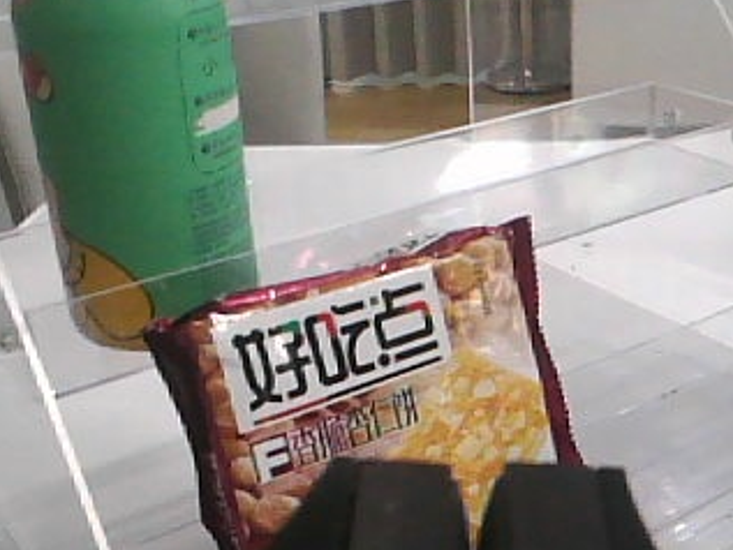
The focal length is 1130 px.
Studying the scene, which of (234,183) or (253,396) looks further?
(234,183)

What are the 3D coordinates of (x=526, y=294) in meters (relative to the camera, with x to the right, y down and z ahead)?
(0.057, 0.007, 0.404)

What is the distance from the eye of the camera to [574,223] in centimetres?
47.1

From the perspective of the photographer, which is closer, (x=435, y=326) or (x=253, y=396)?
(x=253, y=396)

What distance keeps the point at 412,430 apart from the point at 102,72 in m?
0.149

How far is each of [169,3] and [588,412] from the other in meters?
0.275

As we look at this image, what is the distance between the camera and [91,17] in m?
0.350

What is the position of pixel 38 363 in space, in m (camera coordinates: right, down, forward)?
(-0.095, 0.026, 0.344)

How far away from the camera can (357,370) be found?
1.206 feet

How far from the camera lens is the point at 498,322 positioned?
39.5cm

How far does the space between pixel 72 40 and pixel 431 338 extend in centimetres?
14.5

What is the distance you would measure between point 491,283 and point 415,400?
0.167 feet

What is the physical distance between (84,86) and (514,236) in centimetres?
15.2

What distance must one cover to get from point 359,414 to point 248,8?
0.561 ft

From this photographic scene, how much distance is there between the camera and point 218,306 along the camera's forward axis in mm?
357

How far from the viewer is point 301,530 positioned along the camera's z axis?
99 millimetres

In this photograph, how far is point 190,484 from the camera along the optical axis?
19.37 inches

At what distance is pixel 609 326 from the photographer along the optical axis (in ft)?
1.985

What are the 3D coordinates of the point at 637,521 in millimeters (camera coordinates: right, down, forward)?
(25, 22, 101)

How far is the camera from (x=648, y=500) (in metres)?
0.454
